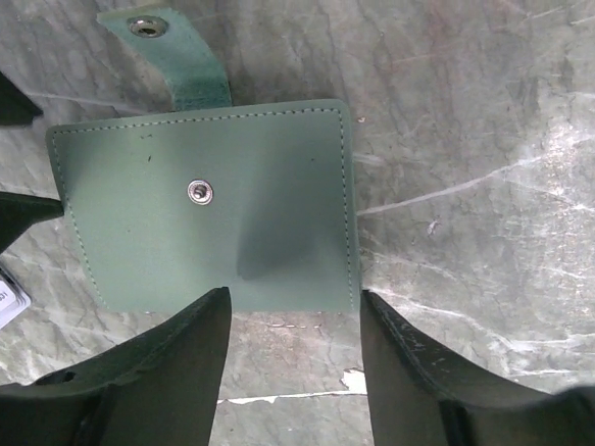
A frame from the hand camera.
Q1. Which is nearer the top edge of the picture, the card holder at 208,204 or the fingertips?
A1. the card holder at 208,204

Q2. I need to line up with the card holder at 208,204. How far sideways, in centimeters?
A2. left by 3.0

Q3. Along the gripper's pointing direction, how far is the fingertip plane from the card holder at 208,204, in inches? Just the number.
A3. 1.0

